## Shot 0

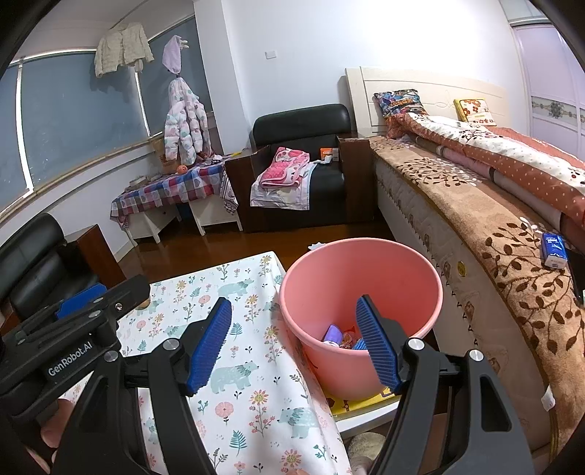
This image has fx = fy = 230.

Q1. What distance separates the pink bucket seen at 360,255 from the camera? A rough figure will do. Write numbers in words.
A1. Thirty-eight centimetres.

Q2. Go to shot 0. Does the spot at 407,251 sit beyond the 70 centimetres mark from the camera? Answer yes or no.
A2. No.

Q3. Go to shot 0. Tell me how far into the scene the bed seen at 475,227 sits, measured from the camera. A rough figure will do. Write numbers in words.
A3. Thirty-eight centimetres.

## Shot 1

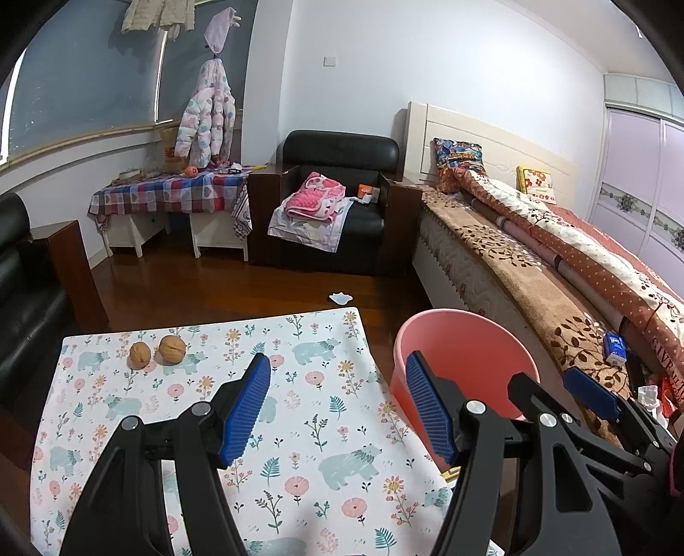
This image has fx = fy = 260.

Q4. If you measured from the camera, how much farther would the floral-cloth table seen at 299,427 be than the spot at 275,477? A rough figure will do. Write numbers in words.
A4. Five centimetres.

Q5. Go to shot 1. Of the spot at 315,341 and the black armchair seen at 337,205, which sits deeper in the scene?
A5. The black armchair seen at 337,205.

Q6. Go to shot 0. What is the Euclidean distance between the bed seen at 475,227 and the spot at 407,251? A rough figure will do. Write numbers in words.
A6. Twenty-three centimetres.

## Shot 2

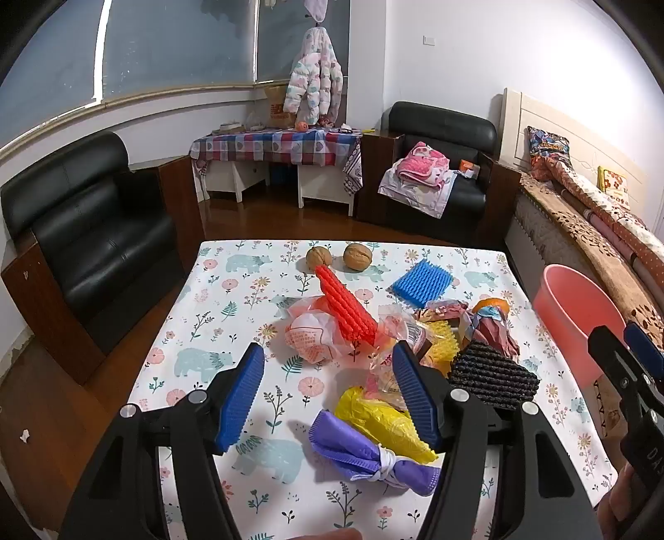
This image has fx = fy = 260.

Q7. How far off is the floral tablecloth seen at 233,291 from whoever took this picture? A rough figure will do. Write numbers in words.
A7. Thirty-one centimetres.

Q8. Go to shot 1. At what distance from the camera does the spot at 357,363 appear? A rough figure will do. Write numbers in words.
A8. Thirty-four centimetres.

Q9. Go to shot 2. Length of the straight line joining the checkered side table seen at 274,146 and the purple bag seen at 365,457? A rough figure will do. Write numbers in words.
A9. One hundred sixty-six centimetres.

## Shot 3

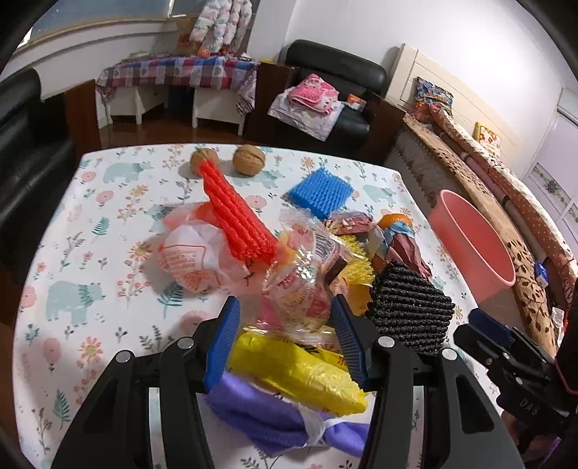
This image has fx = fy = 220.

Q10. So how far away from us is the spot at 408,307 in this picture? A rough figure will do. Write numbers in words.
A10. Fifteen centimetres.

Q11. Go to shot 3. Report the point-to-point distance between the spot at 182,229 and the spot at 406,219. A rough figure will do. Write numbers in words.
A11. Twenty-five centimetres.

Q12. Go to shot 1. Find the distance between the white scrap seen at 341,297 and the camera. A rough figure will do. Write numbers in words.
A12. One hundred thirty-three centimetres.

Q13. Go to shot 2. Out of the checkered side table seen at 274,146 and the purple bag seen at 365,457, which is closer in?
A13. The purple bag.

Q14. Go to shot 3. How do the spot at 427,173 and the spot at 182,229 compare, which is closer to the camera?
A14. The spot at 182,229.

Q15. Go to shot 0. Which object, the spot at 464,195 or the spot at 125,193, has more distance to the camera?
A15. The spot at 125,193.

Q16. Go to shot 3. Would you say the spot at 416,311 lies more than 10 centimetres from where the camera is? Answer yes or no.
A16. Yes.

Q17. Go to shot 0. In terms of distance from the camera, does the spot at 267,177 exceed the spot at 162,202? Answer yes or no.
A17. No.

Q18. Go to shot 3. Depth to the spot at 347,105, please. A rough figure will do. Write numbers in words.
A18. One hundred twenty-seven centimetres.

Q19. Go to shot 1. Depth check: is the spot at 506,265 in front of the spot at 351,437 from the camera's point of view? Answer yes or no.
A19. No.

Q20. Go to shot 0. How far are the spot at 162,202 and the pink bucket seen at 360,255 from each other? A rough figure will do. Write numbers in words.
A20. One hundred sixty-nine centimetres.

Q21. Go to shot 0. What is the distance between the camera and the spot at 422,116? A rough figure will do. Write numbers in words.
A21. One hundred fifteen centimetres.

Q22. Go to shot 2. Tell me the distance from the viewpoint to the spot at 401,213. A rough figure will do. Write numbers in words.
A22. One hundred forty centimetres.

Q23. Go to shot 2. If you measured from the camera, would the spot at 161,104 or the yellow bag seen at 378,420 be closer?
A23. The yellow bag seen at 378,420.

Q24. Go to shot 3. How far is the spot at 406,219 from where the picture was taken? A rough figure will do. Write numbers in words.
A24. Twenty-five centimetres.

